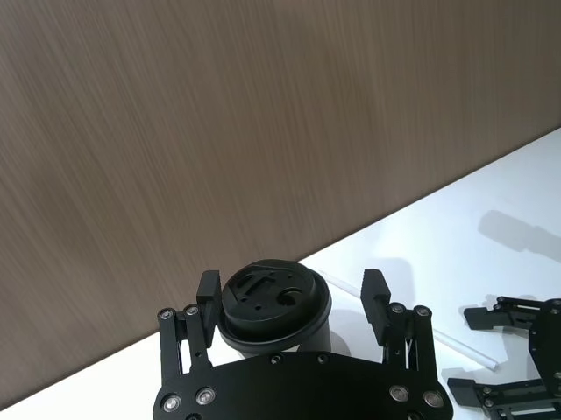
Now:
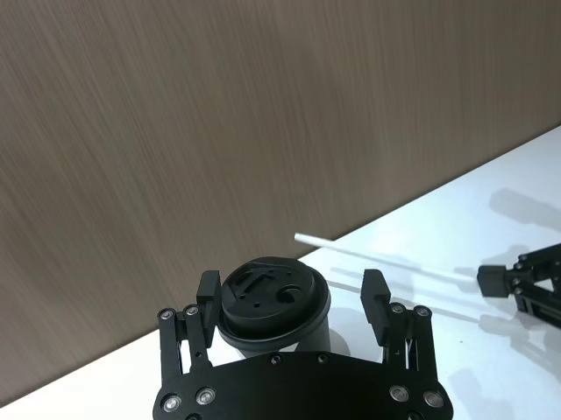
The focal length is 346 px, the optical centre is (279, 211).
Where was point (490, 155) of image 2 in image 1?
[491, 157]
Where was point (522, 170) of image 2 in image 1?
[523, 171]
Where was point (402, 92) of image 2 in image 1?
[403, 94]
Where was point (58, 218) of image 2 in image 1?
[60, 220]
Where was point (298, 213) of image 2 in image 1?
[299, 214]
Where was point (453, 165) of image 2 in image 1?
[454, 167]
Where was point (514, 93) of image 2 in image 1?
[515, 95]
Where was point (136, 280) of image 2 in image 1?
[137, 282]
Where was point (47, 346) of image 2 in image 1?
[49, 347]
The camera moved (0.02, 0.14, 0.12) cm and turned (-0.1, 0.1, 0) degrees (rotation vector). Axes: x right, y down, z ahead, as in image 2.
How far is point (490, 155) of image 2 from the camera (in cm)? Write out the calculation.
Match in image 1: (491, 157)
Lens distortion: small
Without the rotation = (491, 157) rotated by (0.1, -0.1, 0) degrees = (490, 156)
Shift in y = 156 - 155 = 1 px, too small to triangulate
Depth by eye ≈ 60.4 cm
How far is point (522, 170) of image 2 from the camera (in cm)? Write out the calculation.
Match in image 1: (523, 171)
Lens distortion: small
Without the rotation = (523, 171) rotated by (0.1, -0.1, 0) degrees = (522, 170)
Shift in x = 522 - 522 = 0 px, too small to triangulate
Depth by eye ≈ 54.8 cm
